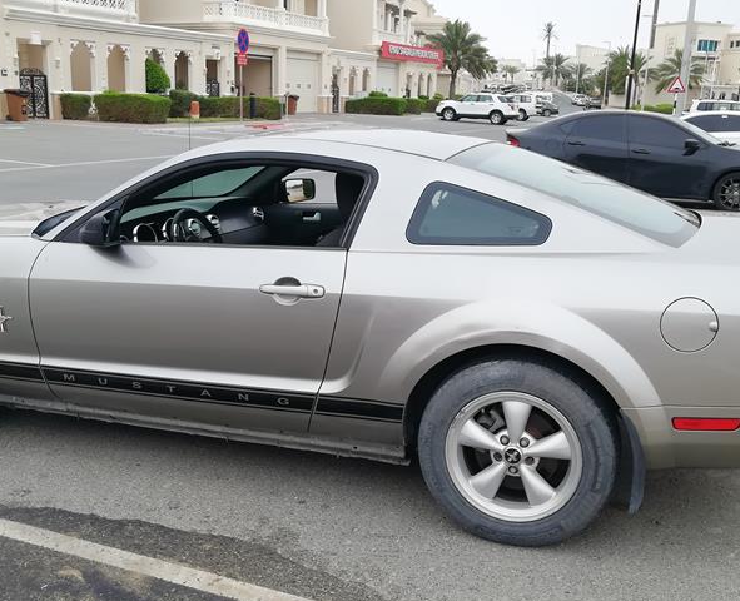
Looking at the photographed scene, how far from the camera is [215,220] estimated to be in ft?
15.1

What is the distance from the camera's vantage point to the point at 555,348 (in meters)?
3.19

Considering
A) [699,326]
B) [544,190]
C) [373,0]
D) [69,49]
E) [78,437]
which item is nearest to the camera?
[699,326]

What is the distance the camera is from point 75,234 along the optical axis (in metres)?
3.98

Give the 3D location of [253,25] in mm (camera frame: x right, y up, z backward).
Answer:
(-6153, 14488, -47103)

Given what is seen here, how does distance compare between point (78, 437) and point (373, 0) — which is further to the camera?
point (373, 0)

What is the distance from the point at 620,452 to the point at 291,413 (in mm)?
1317

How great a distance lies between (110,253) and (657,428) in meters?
2.38

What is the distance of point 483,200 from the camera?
3513mm

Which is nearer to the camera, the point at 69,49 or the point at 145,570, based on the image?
the point at 145,570

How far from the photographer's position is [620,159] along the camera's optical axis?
12.2 meters

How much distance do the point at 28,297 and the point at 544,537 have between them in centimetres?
248

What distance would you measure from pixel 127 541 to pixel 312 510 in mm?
769

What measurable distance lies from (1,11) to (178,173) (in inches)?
1197

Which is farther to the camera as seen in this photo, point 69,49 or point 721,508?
point 69,49

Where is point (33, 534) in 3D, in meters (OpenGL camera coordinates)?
(-1.33, -0.92, -3.43)

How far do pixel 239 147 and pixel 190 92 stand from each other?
128ft

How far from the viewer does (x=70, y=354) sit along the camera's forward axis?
13.0 feet

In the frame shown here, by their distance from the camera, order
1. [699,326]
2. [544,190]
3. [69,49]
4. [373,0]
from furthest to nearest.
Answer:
1. [373,0]
2. [69,49]
3. [544,190]
4. [699,326]

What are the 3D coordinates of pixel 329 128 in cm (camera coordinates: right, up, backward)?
(-20, 85, -440)

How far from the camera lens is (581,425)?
3207 millimetres

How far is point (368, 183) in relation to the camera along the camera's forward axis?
11.9ft

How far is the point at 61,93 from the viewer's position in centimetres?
3311
